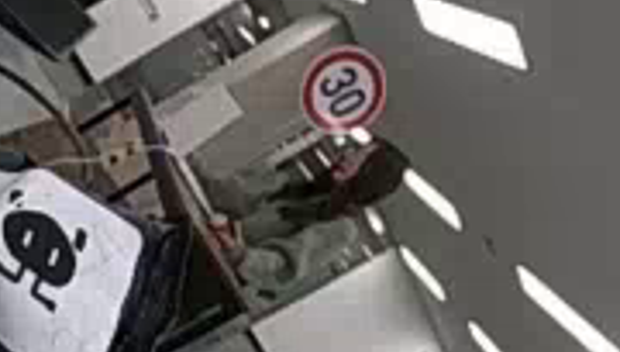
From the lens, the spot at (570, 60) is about 12.8 ft away.
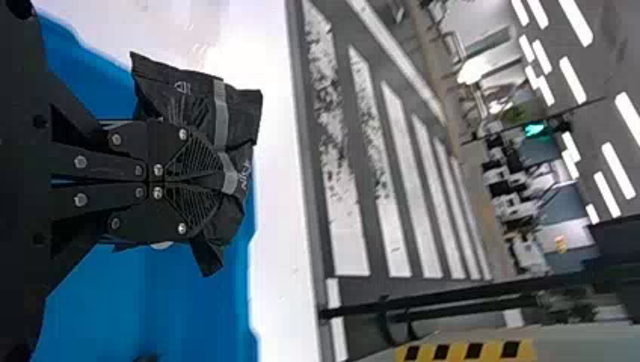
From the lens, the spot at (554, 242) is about 21.1 ft away.
